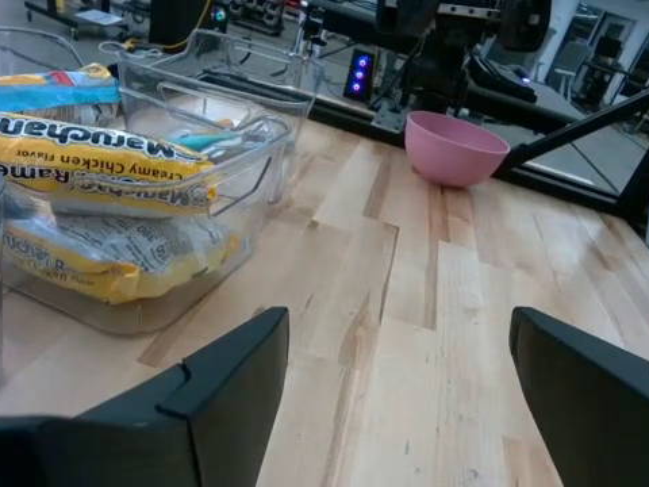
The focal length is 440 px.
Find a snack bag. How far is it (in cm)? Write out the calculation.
Pixel: (69, 161)
Edge pixels: (65, 212), (79, 126)
Size in the image = sqrt((79 - 65)^2 + (212 - 126)^2) = 87 px
Physical size ≈ 4.6 cm
Distance from the camera = focal length * physical size / size in the image = 440 * 4.6 / 87 = 23.3 cm
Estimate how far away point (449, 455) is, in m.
0.24
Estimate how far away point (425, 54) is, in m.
0.64
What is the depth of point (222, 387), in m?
0.07
